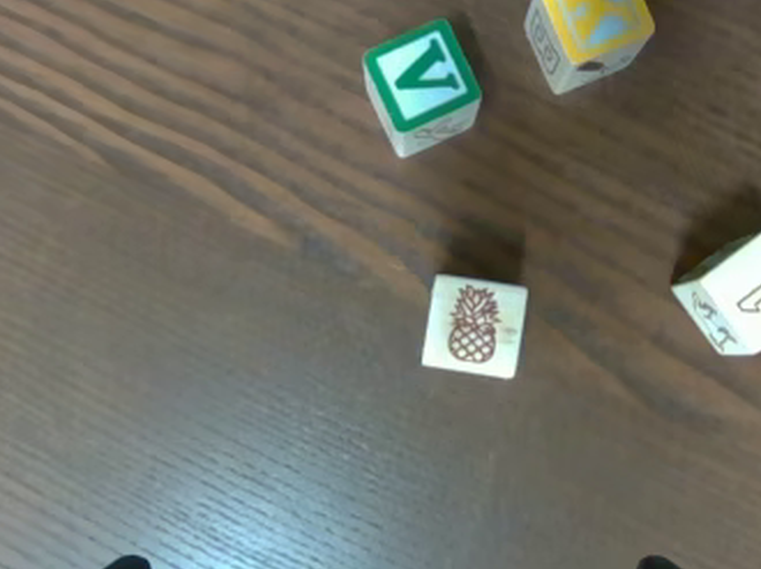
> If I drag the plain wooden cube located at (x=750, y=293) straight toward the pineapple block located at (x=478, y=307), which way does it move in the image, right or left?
left
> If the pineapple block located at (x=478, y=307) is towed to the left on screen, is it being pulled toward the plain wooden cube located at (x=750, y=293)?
no
